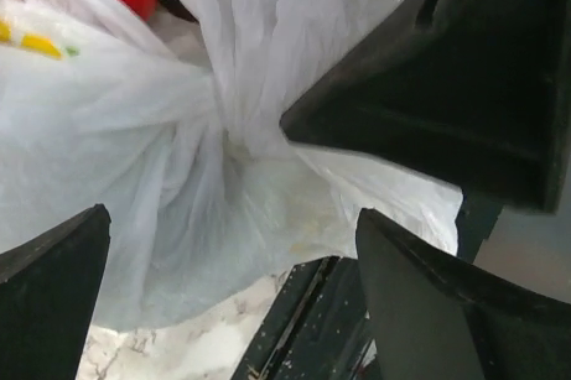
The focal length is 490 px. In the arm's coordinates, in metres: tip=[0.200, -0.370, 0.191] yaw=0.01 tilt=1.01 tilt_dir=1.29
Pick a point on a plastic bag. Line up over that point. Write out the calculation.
Plastic bag: pixel (148, 123)
Where the gripper would land: (188, 216)
Gap right in the picture ≈ -0.020 m
Gap up in the picture ≈ 0.033 m
Picture right, in the arm's axes = (cos(yaw), sin(yaw)) = (cos(0.01), sin(0.01)) = (1.000, 0.010)
Picture up, in the arm's axes = (-sin(yaw), cos(yaw)) = (-0.010, 1.000)
Move = gap right * picture right + gap up * picture up = -0.020 * (1.000, 0.010) + 0.033 * (-0.010, 1.000) = (-0.020, 0.033) m
Goal = tip + move = (0.200, -0.370) + (-0.020, 0.033) = (0.180, -0.337) m
Distance to move = sqrt((-0.020)^2 + 0.033^2) = 0.039 m
Lined up to begin with (within 0.02 m)? 0.039 >= 0.02, so no
